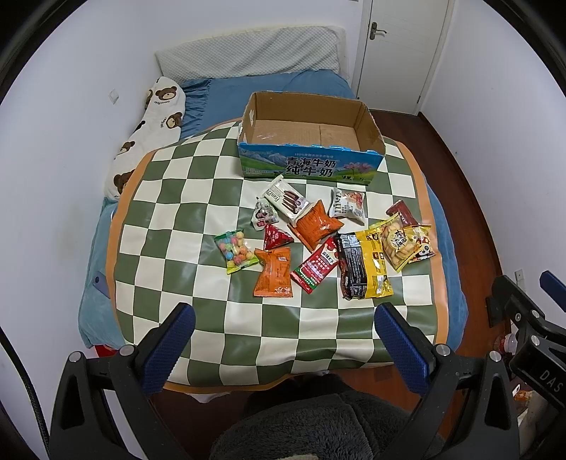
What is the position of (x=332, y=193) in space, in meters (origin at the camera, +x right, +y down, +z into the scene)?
(0.135, -0.114, 0.556)

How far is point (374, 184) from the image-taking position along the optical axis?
0.571 m

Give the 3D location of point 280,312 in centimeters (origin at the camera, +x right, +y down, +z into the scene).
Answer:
(-0.2, 16.3, 45.0)

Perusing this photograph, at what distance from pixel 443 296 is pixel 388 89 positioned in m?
2.284

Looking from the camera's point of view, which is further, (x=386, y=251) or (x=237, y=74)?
(x=237, y=74)

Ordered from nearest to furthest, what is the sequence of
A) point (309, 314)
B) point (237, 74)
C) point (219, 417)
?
point (309, 314) → point (219, 417) → point (237, 74)

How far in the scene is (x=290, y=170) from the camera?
541mm

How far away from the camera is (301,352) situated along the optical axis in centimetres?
40.8

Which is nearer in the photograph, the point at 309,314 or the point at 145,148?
the point at 309,314

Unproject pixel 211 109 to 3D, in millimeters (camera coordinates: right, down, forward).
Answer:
(-508, -922, 1328)

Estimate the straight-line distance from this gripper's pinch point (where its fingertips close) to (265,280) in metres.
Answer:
0.347

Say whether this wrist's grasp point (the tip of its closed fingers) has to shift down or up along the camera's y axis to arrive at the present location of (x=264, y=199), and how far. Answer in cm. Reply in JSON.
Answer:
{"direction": "up", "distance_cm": 13.1}

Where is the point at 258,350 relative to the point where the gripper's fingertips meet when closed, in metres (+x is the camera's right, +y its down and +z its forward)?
(-0.049, 0.206, 0.286)

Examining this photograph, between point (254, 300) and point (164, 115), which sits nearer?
point (254, 300)

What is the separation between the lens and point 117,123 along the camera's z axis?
963mm

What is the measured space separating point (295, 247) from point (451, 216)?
172.4 centimetres

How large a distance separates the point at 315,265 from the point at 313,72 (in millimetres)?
1791

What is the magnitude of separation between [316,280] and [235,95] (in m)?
1.532

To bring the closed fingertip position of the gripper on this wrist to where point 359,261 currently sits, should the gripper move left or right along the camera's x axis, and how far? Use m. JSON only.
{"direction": "right", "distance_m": 0.173}

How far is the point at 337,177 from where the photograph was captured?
21.53 inches

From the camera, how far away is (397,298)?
0.439 metres

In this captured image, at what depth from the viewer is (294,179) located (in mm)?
570

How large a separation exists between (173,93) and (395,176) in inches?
64.39

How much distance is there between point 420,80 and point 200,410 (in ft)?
11.169

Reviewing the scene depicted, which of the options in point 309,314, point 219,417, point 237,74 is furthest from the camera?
point 237,74

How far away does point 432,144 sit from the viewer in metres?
1.789

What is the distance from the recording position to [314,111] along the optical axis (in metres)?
0.601
